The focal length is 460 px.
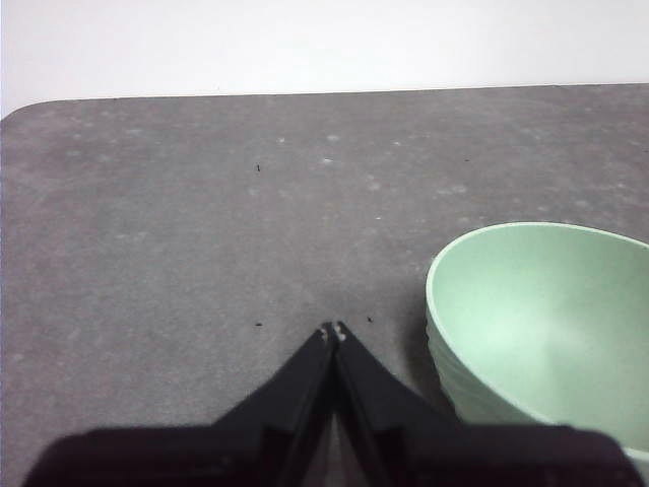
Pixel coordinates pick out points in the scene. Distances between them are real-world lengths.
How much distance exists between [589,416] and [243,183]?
363 millimetres

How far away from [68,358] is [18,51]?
608 millimetres

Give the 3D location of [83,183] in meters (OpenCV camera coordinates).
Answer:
(-0.247, -0.062, 0.480)

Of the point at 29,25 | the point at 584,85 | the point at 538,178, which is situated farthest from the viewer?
the point at 584,85

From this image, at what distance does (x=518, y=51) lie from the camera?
77.0cm

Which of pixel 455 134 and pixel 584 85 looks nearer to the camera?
pixel 455 134

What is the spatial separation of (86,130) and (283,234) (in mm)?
379

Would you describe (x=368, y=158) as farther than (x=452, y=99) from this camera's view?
No

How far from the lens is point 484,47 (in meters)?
0.759

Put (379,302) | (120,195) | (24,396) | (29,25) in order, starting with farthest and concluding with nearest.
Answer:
1. (29,25)
2. (120,195)
3. (379,302)
4. (24,396)

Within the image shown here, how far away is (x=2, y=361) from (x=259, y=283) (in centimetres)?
16.2

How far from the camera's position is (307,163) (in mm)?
526

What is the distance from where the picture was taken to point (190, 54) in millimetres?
712

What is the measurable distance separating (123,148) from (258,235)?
0.268 metres

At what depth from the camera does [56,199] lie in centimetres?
45.0

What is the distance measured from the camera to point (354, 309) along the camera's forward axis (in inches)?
12.49

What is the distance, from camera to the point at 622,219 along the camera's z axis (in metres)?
0.419

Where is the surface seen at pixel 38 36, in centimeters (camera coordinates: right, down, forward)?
(-41.4, -30.0, 67.4)

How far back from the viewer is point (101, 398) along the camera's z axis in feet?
0.842

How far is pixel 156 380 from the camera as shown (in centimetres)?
26.6

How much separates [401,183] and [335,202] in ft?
0.269

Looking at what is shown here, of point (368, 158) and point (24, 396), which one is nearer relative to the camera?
point (24, 396)

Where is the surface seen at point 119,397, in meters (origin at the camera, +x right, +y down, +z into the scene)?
(-0.113, 0.085, 0.257)
